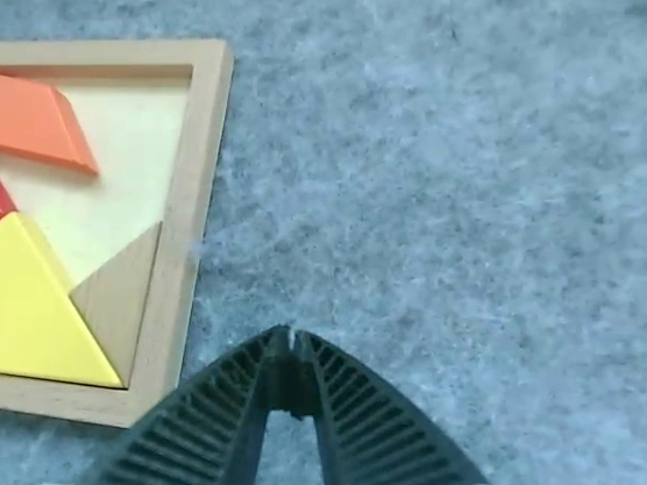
> What distance is there between the tray near [199, 197] and the bench near [466, 136] (mm)? A rough figure will do.
81 mm
> What distance is there between the surface at [343, 313] and the surface at [254, 76] (mm)? A rough figure will do.
84 mm
> What distance is there between the surface at [234, 308] and the surface at [219, 168] (mm)? A rough figure will do.
45 mm
> What distance is there between the surface at [598, 262] and the surface at [409, 389] (mm)? A rough figure will do.
60 mm
> How far off is the bench near [466, 136] from whoever took this picture (mm)? A rough figure will do.
153 mm
